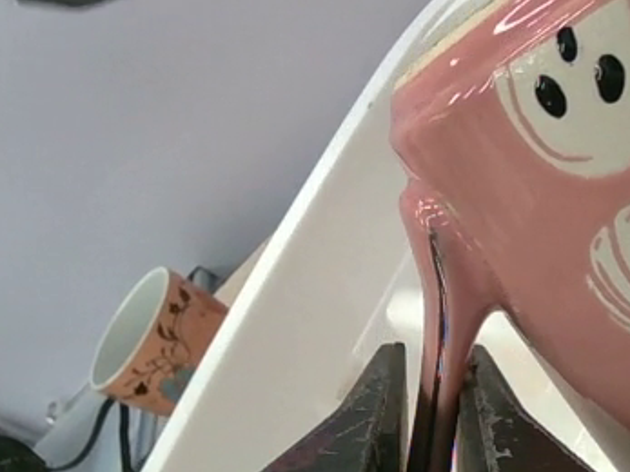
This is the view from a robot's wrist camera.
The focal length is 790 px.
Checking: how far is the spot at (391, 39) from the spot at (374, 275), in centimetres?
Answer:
44.0 cm
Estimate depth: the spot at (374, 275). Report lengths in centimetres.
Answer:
26.2 cm
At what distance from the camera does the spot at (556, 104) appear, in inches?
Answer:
3.5 in
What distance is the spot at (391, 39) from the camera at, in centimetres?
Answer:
66.1 cm
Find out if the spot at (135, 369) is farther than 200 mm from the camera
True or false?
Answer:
true
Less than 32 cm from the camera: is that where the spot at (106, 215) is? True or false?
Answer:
false
